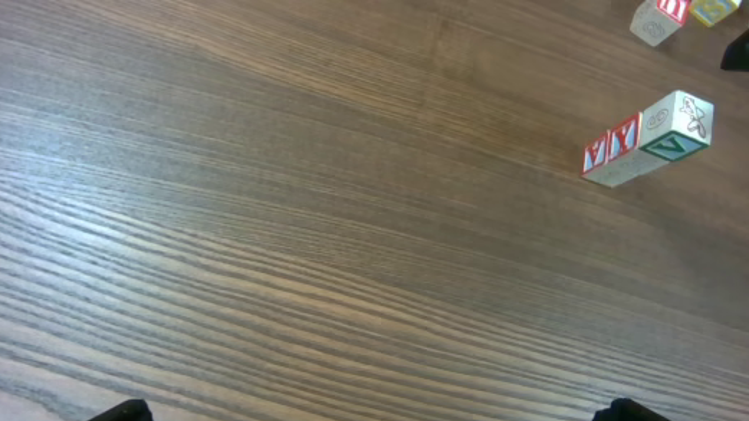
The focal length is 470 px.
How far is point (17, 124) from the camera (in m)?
0.281
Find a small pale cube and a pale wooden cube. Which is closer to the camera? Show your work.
Small pale cube: pixel (679, 115), depth ~ 29.1 cm
Pale wooden cube: pixel (660, 28), depth ~ 40.5 cm
Depths: 29.1 < 40.5
Closer to the camera: small pale cube
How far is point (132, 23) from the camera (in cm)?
31.0
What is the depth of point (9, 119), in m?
0.280
